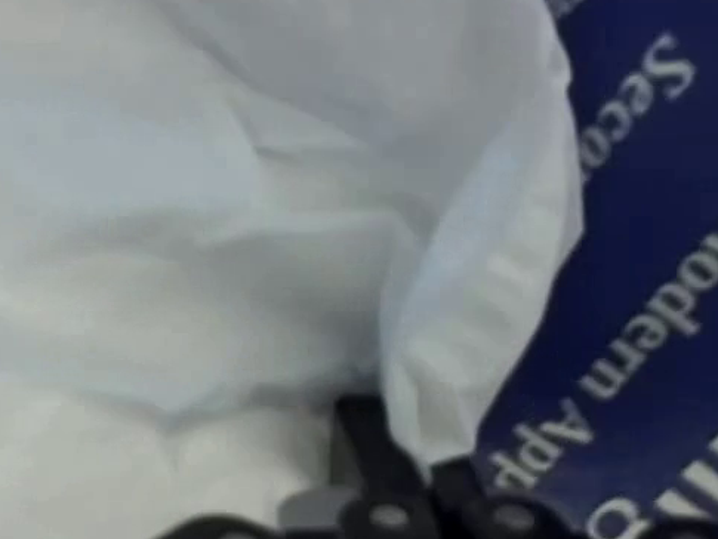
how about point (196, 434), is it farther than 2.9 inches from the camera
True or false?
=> true
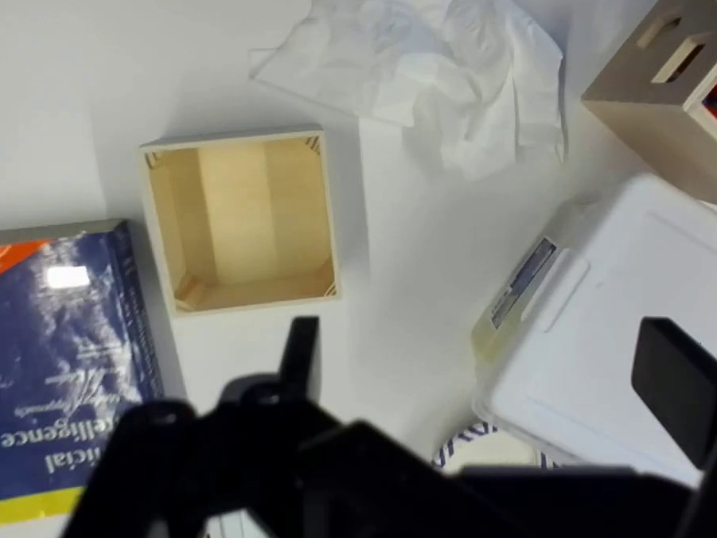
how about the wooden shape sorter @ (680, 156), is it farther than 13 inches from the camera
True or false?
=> true
